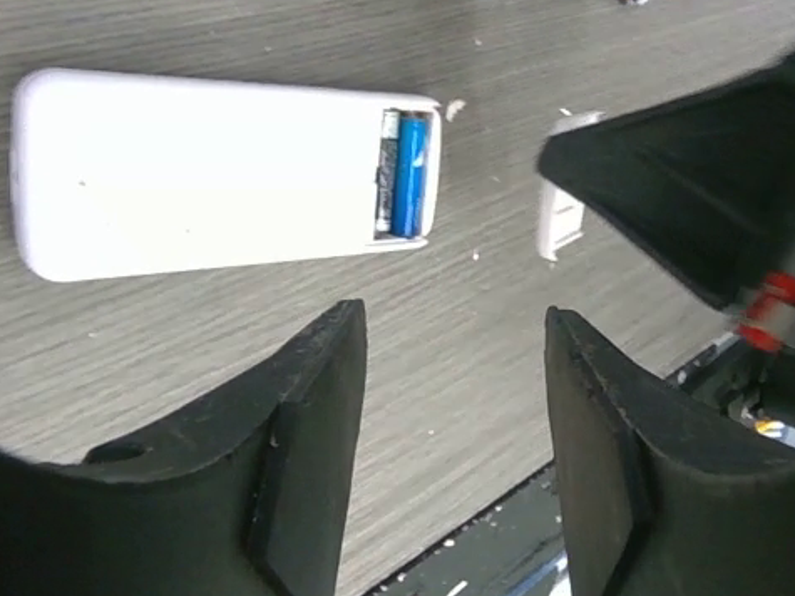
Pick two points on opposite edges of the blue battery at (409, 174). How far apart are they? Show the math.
Physical span ≈ 4.3 cm
Endpoints: (404, 237), (415, 115)
Span in pixels = √((415 - 404)² + (237 - 115)²) = 122 px
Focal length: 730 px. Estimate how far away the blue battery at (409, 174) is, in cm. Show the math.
Distance from the camera = focal length × physical span / span in pixels = 730 × 4.3 / 122 = 25.7 cm
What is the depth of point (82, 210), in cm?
18.3
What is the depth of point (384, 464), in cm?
29.7
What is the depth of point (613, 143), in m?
0.22
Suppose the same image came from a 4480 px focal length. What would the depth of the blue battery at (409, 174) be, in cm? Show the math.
Distance from the camera = focal length × physical span / span in pixels = 4480 × 4.3 / 122 = 157.9 cm
